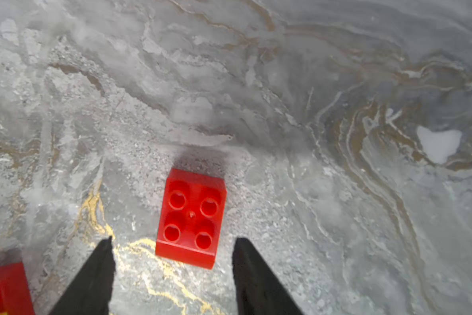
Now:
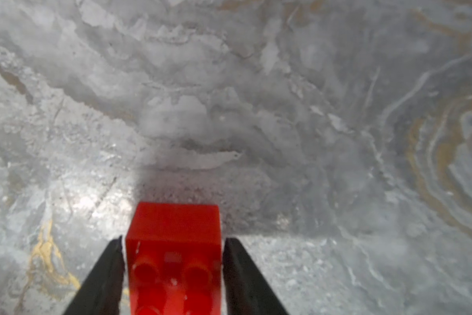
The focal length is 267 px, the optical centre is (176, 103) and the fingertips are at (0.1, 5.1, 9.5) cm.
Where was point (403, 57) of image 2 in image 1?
[325, 82]
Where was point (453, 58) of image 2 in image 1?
[353, 84]
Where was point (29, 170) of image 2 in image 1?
[92, 141]
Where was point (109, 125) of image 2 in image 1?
[150, 113]
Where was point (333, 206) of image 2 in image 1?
[291, 176]
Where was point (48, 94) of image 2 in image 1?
[115, 91]
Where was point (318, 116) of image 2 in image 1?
[279, 114]
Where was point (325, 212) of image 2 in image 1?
[287, 180]
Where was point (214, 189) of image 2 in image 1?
[215, 160]
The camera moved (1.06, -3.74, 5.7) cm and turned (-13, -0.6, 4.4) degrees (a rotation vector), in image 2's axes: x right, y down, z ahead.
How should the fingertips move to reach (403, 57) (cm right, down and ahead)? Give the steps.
Same point in image 1: (325, 82)
Lens distortion: small
With the camera's turn undone = (325, 82) rotated by (13, 0.6, -4.4) degrees = (332, 6)
Shift in x = 332 - 403 = -71 px
Pixels from centre = 332 - 176 = 156 px
Depth = (focal length * move right - pixels from centre * move ahead) / shift = (267 * 1.06 - 156 * 5.7) / (-71) = (283.02 - 889.2) / (-71) = -606.18 / (-71) = 8.5 cm
Right of the camera = (x - centre x) * depth / focal length = (403 - 176) * 8.5 / 267 = 7.2 cm
Down from the camera = (y - centre y) * depth / focal length = (57 - 103) * 8.5 / 267 = -1.5 cm
Offset = (right, down, depth) - fingertips = (7.2, -1.5, 8.5) - (0.1, 5.1, 9.5) = (7.1, -6.6, -1.0) cm
If I closed now, would that point be between the fingertips? no
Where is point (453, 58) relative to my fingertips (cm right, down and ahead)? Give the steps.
Same point in image 1: (353, 84)
Lens distortion: small
With the camera's turn undone = (353, 84) rotated by (13, 0.6, -4.4) degrees = (362, 6)
Shift in x = 362 - 453 = -91 px
Pixels from centre = 362 - 176 = 186 px
Depth = (focal length * move right - pixels from centre * move ahead) / shift = (267 * 1.06 - 186 * 5.7) / (-91) = (283.02 - 1060.2) / (-91) = -777.18 / (-91) = 8.5 cm
Right of the camera = (x - centre x) * depth / focal length = (453 - 176) * 8.5 / 267 = 8.8 cm
Down from the camera = (y - centre y) * depth / focal length = (58 - 103) * 8.5 / 267 = -1.4 cm
Offset = (right, down, depth) - fingertips = (8.8, -1.4, 8.5) - (0.1, 5.1, 9.5) = (8.7, -6.5, -1.0) cm
If I closed now, would that point be between the fingertips? no
